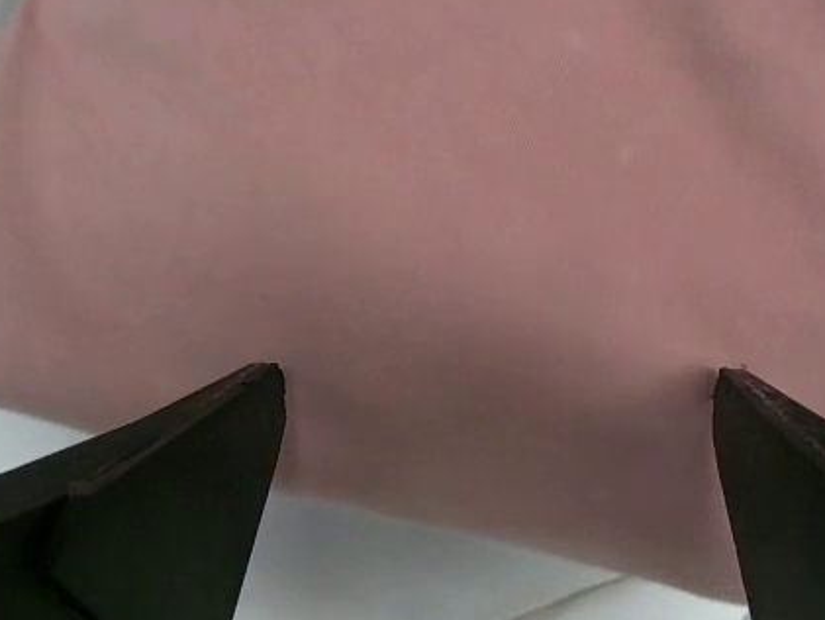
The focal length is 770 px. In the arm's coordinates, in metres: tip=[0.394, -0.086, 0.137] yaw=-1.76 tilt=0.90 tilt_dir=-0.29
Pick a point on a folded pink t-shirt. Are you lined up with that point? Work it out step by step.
Folded pink t-shirt: pixel (557, 112)
Where the gripper would land, going straight down: (491, 380)
Error right in the image ≈ 0.014 m
Error up in the image ≈ 0.056 m
Image right, in the arm's axes = (cos(yaw), sin(yaw)) = (cos(-1.76), sin(-1.76)) = (-0.188, -0.982)
Image up, in the arm's axes = (-sin(yaw), cos(yaw)) = (0.982, -0.188)
Move = error right · image right + error up · image up = 0.014 · (-0.188, -0.982) + 0.056 · (0.982, -0.188) = (0.052, -0.024) m
New position = tip + move = (0.394, -0.086) + (0.052, -0.024) = (0.446, -0.110) m
Length of the move = √(0.052² + (-0.024)²) = 0.057 m
Lined up (within 0.02 m)? 0.057 ≥ 0.02, so no
